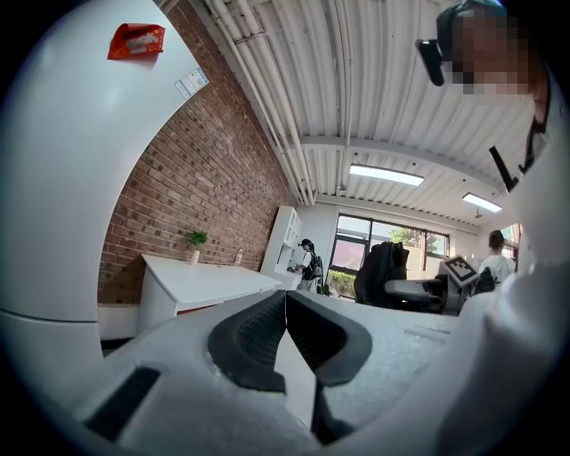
> nearer the camera? the spot at pixel (233,126) or the spot at pixel (190,141)
Looks like the spot at pixel (190,141).
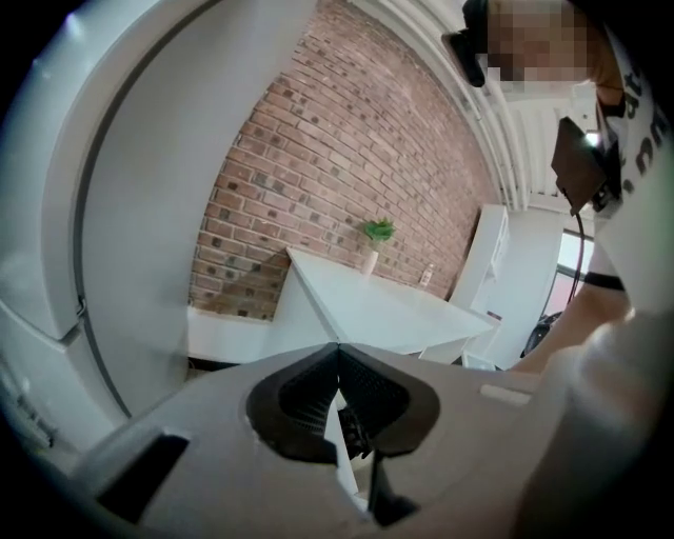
> nearer the camera? the spot at pixel (470,361) or the spot at pixel (334,138)
Looks like the spot at pixel (470,361).
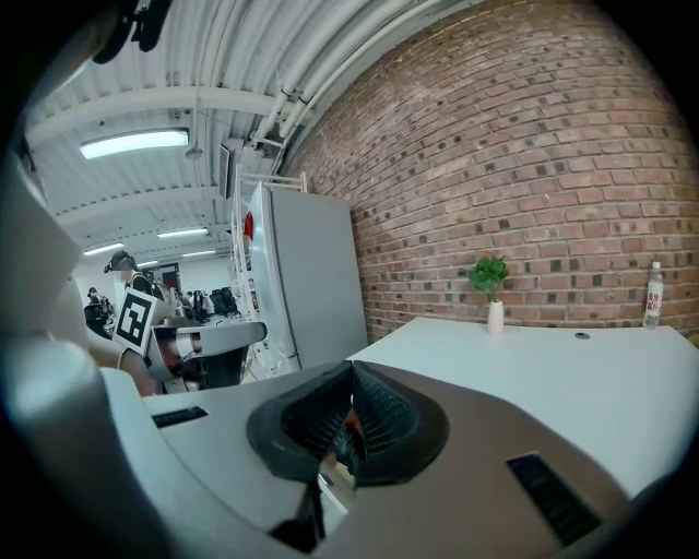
> nearer the camera? the spot at pixel (305,343) or the spot at pixel (494,181)
Looks like the spot at pixel (494,181).
